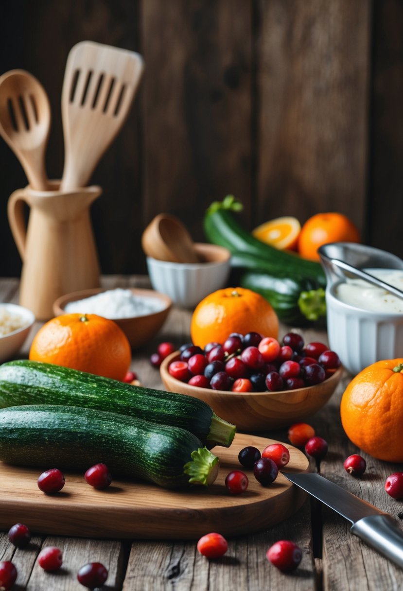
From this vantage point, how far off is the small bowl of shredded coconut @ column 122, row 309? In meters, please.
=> Roughly 0.998 metres
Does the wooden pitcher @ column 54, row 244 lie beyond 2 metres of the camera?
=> No
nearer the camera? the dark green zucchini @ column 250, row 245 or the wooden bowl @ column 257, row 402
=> The wooden bowl
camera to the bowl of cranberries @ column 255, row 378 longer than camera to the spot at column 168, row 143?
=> No
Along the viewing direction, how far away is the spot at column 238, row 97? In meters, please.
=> Roughly 1.372 metres
